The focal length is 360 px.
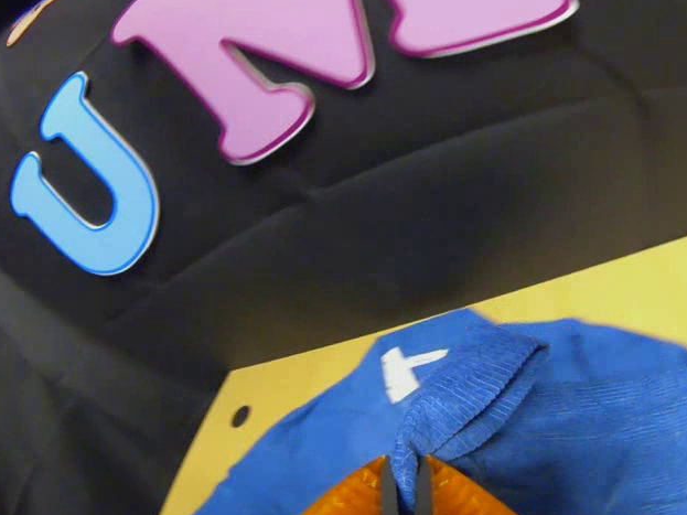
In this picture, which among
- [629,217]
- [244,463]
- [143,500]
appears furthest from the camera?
[143,500]

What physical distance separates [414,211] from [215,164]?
0.233 metres

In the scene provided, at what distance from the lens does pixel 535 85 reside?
24.7cm

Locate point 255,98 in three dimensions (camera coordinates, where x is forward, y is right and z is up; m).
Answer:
(0.315, -0.093, 0.183)

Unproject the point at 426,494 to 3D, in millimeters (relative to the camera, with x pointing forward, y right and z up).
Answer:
(87, 24, -87)

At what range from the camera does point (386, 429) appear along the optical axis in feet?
1.087

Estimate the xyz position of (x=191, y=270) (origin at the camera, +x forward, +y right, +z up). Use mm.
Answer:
(503, -233, -15)

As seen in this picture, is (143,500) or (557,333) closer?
(557,333)

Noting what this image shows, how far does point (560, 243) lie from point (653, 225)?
0.128 metres

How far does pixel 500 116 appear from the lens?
277mm

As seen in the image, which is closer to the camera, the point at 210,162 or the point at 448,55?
the point at 448,55

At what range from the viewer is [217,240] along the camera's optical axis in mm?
453

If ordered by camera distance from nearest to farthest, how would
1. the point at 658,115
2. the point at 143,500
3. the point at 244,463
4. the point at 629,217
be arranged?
the point at 658,115
the point at 629,217
the point at 244,463
the point at 143,500

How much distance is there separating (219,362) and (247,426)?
21.5cm

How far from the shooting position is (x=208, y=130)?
1.150 feet

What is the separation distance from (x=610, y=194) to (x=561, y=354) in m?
0.202

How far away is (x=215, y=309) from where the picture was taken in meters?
0.555

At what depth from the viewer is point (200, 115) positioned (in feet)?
1.111

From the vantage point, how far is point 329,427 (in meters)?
0.380

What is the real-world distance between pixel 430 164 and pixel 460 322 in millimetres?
217

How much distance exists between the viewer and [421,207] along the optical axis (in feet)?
1.194

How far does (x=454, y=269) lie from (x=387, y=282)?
0.290 ft

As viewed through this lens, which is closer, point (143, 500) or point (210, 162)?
point (210, 162)
